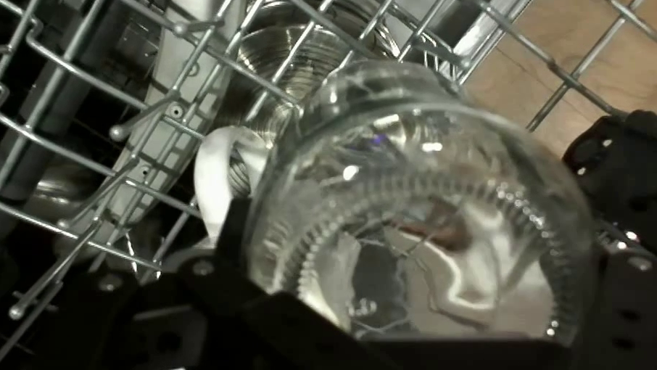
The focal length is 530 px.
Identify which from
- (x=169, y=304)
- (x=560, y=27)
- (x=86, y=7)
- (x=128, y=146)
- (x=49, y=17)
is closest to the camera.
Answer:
(x=169, y=304)

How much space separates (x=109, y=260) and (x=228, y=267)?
21.7 cm

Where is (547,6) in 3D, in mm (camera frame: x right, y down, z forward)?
(343, -282, 860)

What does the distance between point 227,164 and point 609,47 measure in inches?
33.64

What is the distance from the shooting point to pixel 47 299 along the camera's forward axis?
10.49 inches

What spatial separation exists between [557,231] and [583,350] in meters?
0.041

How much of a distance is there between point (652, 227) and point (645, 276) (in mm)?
125

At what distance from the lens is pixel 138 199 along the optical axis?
0.306 m

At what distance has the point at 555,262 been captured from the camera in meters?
0.132

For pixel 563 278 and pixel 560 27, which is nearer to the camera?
pixel 563 278

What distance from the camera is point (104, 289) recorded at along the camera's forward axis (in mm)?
106

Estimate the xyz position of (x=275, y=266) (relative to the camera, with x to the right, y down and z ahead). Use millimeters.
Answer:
(-13, 19, 124)

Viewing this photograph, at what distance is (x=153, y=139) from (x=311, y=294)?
0.208 metres

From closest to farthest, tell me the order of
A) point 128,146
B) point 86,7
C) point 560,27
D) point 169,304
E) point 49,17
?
point 169,304 < point 86,7 < point 49,17 < point 128,146 < point 560,27

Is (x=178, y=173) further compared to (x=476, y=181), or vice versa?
(x=178, y=173)

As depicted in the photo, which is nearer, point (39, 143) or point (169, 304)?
point (169, 304)

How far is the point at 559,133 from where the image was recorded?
3.062ft

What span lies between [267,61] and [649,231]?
198 mm

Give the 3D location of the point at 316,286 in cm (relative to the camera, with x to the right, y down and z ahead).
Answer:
(-0.3, 2.4, 12.6)

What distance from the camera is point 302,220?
123 mm

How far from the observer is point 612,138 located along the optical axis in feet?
0.911

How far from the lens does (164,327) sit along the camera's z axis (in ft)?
0.354

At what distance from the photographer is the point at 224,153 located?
21.3 cm
